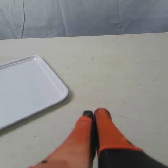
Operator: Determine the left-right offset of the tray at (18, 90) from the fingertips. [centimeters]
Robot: 18.2 to the left
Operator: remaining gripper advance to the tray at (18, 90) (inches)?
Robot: 11.4
